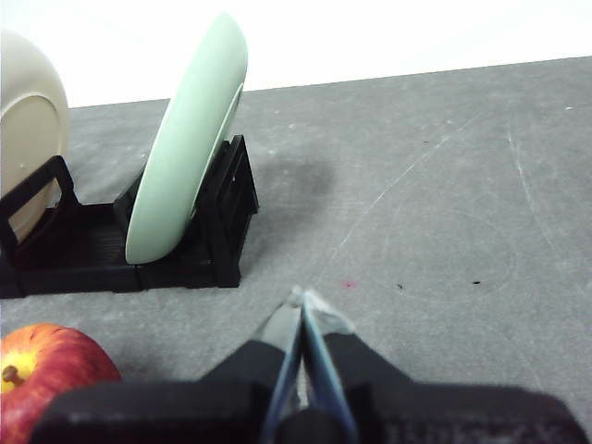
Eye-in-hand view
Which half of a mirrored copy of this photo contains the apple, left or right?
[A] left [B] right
B
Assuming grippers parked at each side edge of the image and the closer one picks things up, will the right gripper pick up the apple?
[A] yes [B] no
B
